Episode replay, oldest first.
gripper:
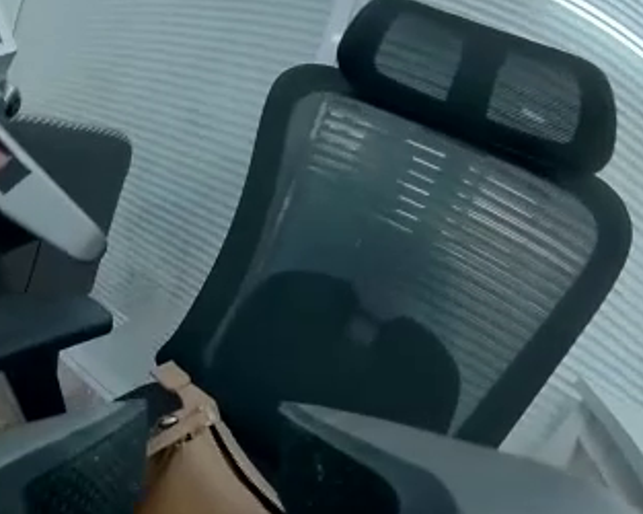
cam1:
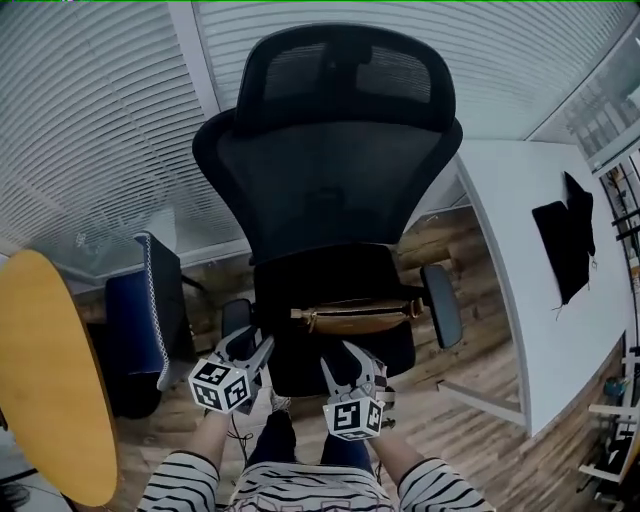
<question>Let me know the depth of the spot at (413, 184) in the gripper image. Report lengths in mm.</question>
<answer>415 millimetres</answer>
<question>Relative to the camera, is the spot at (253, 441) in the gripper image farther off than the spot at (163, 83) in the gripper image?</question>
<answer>No</answer>
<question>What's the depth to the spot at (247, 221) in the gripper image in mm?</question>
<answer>421 millimetres</answer>
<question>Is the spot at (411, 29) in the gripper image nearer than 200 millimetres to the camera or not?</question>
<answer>No</answer>
